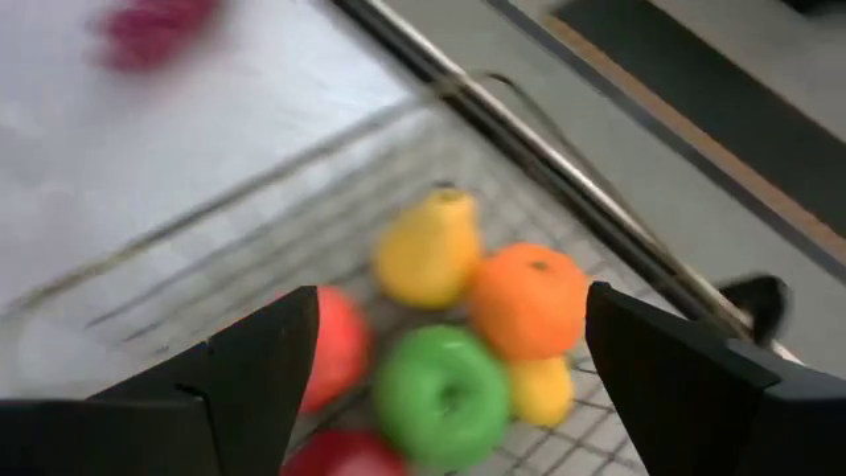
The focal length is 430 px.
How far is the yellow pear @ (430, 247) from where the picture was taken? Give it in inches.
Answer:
about 10.2 in
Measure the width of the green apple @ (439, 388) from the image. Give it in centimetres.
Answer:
about 7.6 cm
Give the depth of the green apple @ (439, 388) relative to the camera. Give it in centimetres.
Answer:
about 23.3 cm
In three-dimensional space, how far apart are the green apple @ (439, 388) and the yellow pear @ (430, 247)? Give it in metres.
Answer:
about 0.080 m
